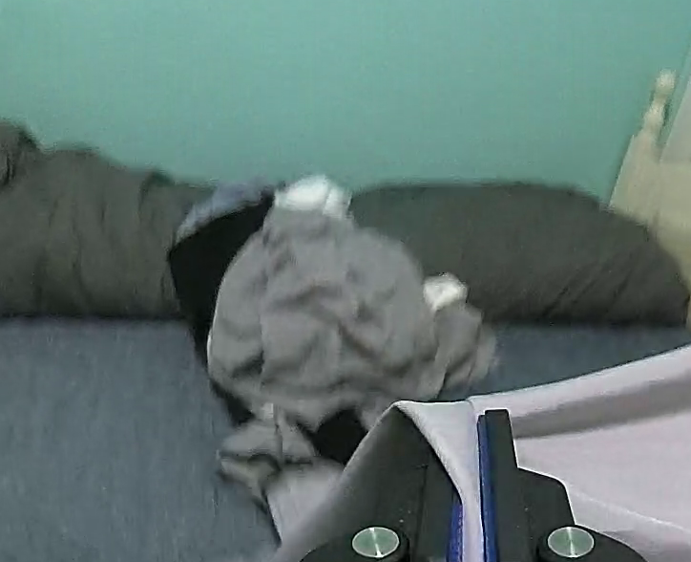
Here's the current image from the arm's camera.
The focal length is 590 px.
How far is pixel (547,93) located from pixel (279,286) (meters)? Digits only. 0.93
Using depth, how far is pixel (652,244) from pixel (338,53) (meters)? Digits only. 0.87
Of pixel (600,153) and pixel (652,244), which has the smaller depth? pixel (652,244)
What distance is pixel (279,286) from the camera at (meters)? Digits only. 0.85
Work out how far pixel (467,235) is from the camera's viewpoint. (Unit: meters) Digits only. 1.20
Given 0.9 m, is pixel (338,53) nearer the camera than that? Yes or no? no
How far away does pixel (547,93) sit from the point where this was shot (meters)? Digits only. 1.38
